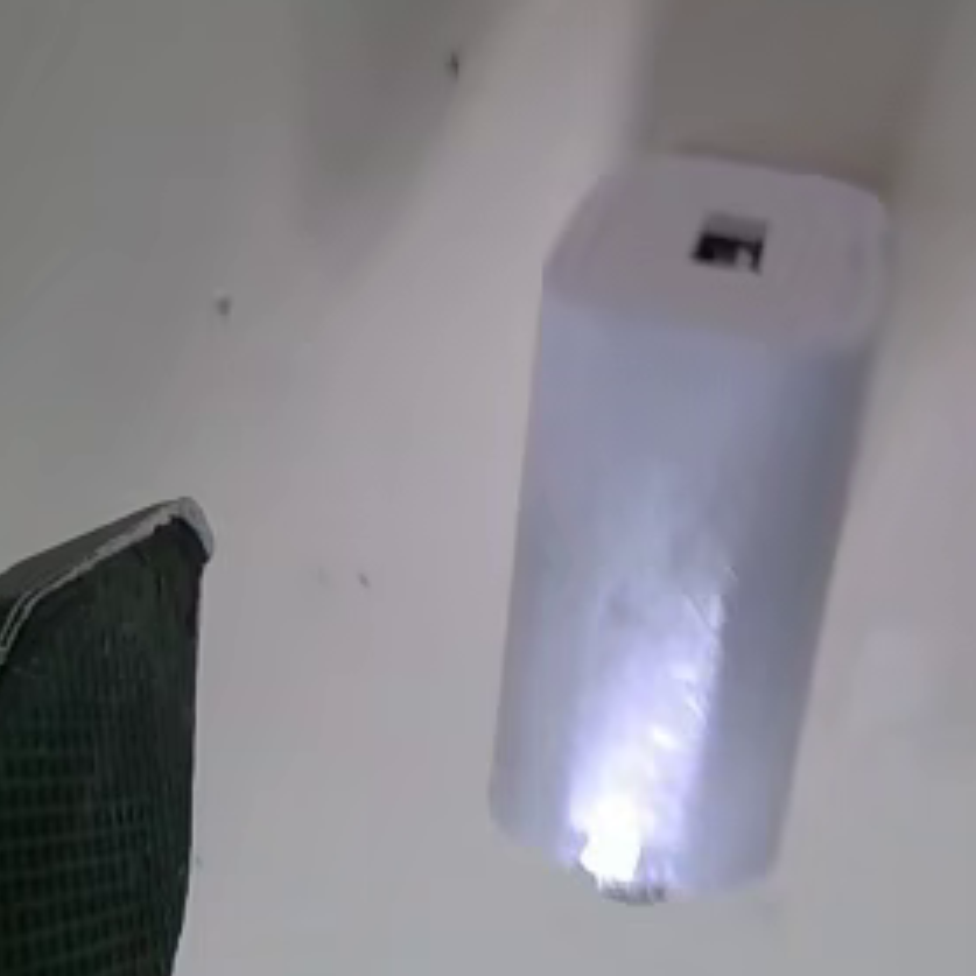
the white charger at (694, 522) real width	22 millimetres
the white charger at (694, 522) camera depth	92 millimetres
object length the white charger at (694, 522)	57 millimetres
